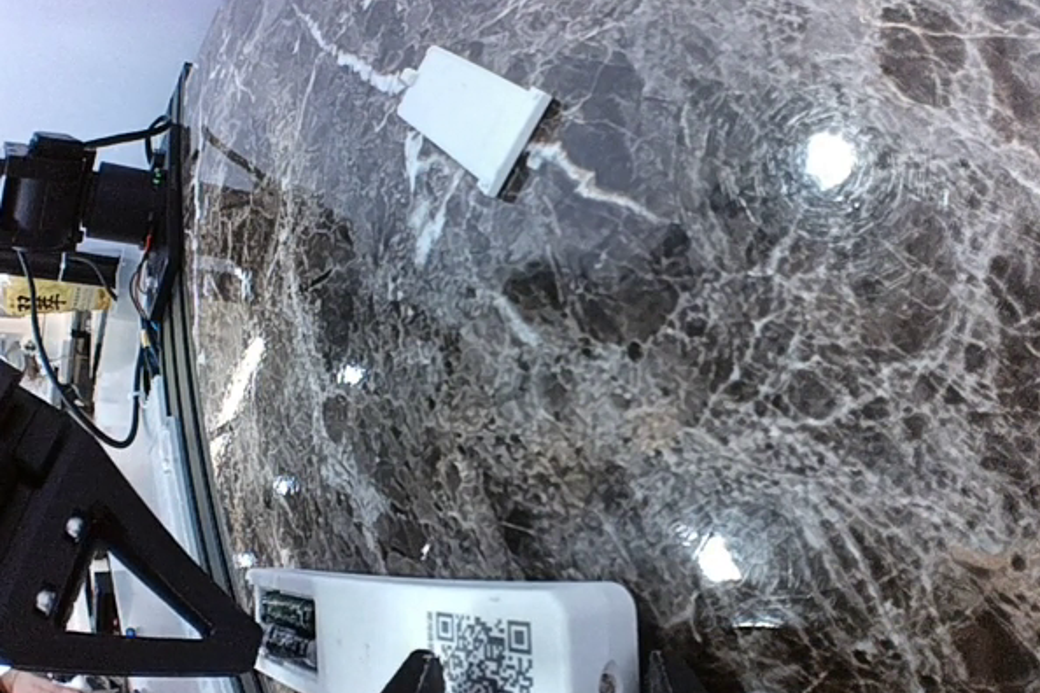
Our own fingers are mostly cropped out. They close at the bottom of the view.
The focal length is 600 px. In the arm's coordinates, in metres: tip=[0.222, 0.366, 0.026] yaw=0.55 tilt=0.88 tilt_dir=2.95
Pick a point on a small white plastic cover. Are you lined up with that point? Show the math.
Small white plastic cover: at (477, 114)
Spot straight below the gripper: (546, 678)
Gap right in the image ~ -0.034 m
Gap up in the image ~ 0.121 m
Image right, in the arm's axes = (cos(yaw), sin(yaw)) = (cos(0.55), sin(0.55)) = (0.853, 0.523)
Image up, in the arm's axes = (-sin(yaw), cos(yaw)) = (-0.523, 0.853)
Move = gap right * image right + gap up * image up = -0.034 * (0.853, 0.523) + 0.121 * (-0.523, 0.853) = (-0.092, 0.085) m
New position = tip + move = (0.222, 0.366) + (-0.092, 0.085) = (0.130, 0.451) m
Distance to move = sqrt((-0.092)**2 + 0.085**2) = 0.125 m
Lined up (within 0.02 m)? 0.125 >= 0.02, so no
